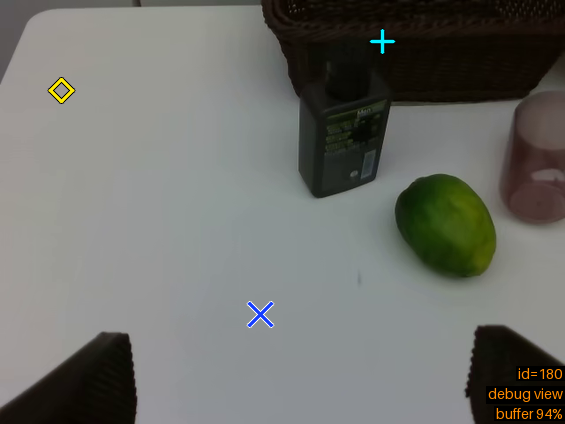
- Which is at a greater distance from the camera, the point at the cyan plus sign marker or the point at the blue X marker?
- the point at the cyan plus sign marker
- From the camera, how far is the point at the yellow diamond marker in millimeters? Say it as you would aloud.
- four hundred ninety-three millimetres
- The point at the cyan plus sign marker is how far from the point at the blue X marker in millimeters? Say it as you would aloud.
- two hundred eighteen millimetres
